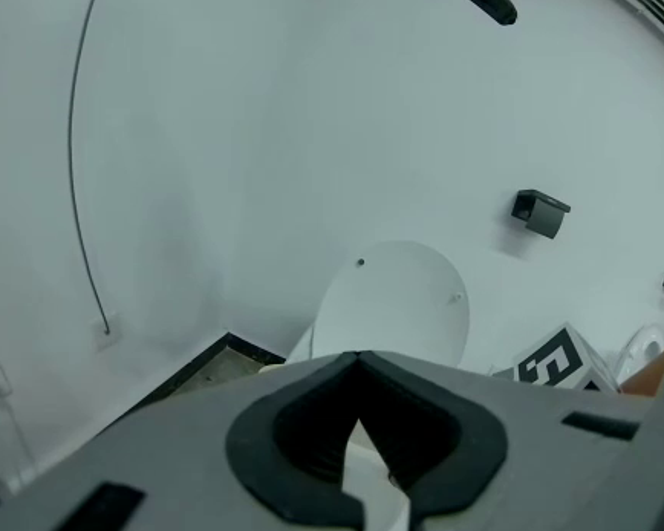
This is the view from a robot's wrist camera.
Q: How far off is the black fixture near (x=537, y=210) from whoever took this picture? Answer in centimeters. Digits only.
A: 59.2
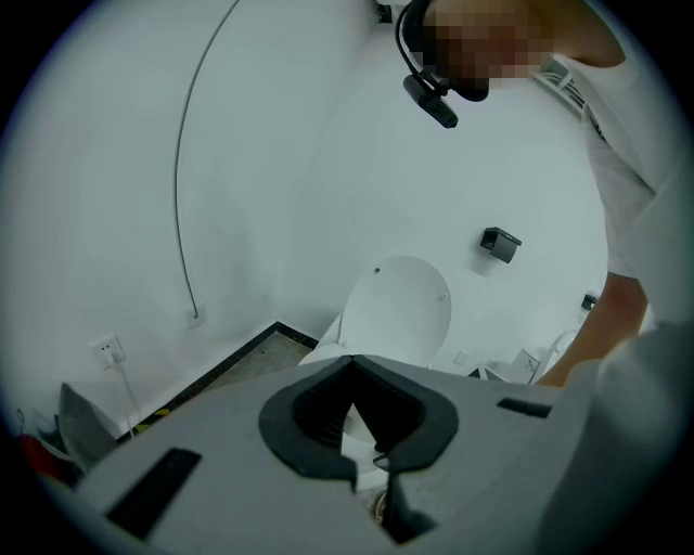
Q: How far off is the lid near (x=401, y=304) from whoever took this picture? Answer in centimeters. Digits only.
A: 56.9
